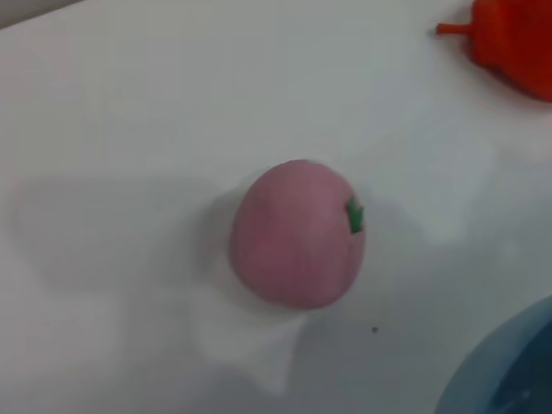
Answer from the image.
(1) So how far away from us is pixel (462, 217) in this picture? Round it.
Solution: around 12 in
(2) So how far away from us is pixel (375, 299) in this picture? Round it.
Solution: around 11 in
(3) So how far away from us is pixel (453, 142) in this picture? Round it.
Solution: around 13 in
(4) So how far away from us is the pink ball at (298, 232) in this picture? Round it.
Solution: around 9 in
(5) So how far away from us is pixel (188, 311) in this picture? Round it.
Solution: around 10 in
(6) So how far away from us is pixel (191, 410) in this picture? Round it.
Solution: around 10 in
